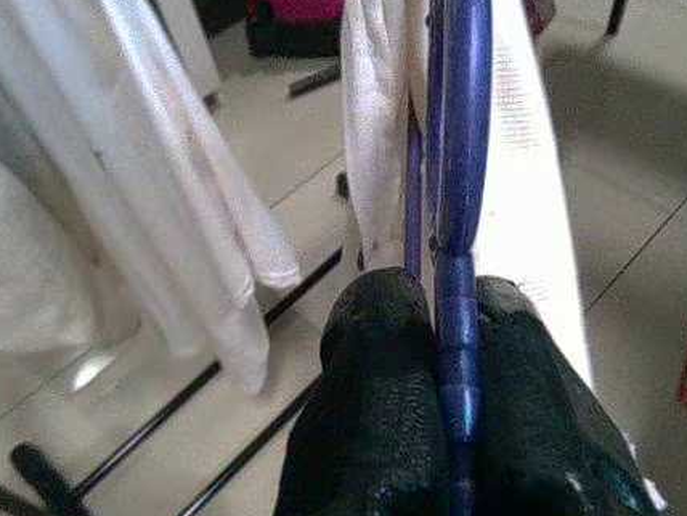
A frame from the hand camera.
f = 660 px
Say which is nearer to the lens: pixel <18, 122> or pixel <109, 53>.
pixel <109, 53>
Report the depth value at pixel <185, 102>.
0.395 metres
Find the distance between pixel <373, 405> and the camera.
0.064 metres
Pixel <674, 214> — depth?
1.082 metres
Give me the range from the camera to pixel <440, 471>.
0.059 metres
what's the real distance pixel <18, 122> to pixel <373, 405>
0.452 metres
